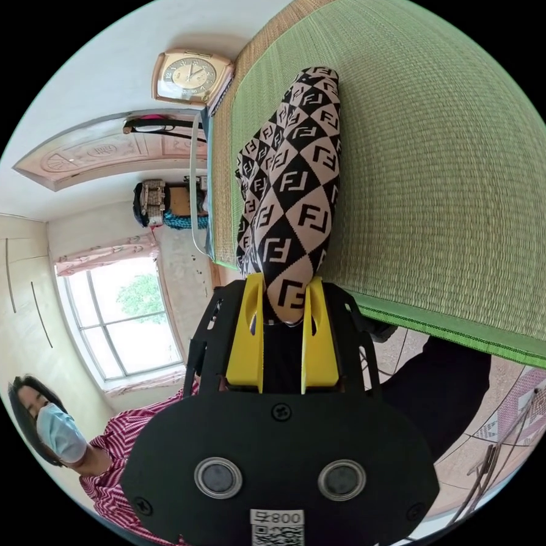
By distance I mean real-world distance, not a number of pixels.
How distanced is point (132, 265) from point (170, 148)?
2.111 m

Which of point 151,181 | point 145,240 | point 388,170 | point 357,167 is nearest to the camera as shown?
point 388,170

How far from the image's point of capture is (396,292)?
0.146 m

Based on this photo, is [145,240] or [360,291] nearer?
[360,291]

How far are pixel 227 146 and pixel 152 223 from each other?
2.012m

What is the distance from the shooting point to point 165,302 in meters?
2.712

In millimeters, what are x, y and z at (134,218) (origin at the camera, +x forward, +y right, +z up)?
(2190, -2282, 895)

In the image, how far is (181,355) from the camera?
294.8cm

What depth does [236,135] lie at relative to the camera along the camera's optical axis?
0.496m

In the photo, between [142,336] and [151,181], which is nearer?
[151,181]

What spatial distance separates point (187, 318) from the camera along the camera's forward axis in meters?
2.948

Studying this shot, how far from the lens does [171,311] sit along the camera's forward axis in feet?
9.168

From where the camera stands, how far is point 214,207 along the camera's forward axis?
0.791 m

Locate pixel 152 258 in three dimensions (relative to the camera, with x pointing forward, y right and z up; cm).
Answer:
(247.7, -202.5, 26.4)

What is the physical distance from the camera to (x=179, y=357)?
3.048m

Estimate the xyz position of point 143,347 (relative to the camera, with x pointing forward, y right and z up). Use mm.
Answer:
(2700, -2649, -1463)

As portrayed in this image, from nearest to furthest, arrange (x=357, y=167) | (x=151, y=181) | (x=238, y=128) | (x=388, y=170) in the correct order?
(x=388, y=170) < (x=357, y=167) < (x=238, y=128) < (x=151, y=181)

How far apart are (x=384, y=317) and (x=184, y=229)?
3.106m

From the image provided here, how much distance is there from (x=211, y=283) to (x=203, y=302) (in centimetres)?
40.7

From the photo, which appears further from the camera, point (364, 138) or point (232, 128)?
point (232, 128)

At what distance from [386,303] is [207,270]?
312.1 centimetres

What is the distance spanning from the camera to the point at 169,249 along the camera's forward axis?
2602 mm

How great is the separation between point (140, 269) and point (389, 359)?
11.388 feet
